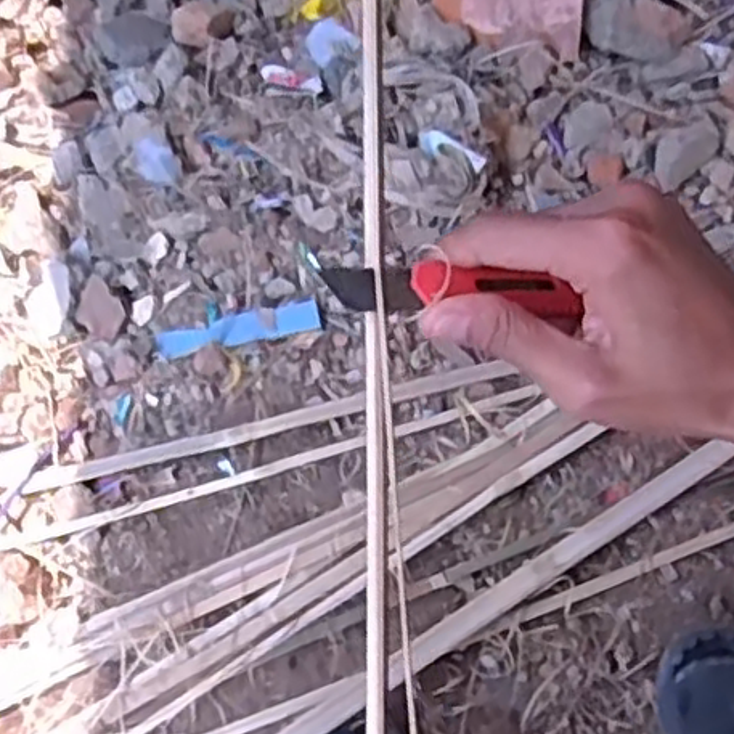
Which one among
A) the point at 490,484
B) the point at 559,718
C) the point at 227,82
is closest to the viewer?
the point at 559,718

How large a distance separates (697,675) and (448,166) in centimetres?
63.9

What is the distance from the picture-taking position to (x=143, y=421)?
1.099 m

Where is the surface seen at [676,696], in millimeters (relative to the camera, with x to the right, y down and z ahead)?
(283, 300, 844)

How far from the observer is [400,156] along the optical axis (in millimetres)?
1160

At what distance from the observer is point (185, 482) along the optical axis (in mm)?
1067

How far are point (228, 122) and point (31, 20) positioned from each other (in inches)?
15.24

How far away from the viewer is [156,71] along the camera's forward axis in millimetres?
1282

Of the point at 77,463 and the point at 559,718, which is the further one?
the point at 77,463

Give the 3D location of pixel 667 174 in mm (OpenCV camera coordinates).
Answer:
(368, -234, 1173)

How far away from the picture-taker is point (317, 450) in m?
1.077

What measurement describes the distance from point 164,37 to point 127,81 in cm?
8.3

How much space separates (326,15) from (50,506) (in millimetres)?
735

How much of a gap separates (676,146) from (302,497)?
61.5 cm

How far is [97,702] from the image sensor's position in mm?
924

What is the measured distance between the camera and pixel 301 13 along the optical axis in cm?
135.0

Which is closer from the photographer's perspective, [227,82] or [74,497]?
[74,497]

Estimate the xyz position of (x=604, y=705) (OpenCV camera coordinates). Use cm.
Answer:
(22.6, 32.3, 88.4)

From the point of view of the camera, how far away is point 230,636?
0.944m

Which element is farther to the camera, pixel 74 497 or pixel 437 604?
pixel 74 497

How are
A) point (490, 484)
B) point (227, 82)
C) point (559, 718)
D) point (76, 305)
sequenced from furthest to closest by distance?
point (227, 82) → point (76, 305) → point (490, 484) → point (559, 718)

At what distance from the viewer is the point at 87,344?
3.741 feet

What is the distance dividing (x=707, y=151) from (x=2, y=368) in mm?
882
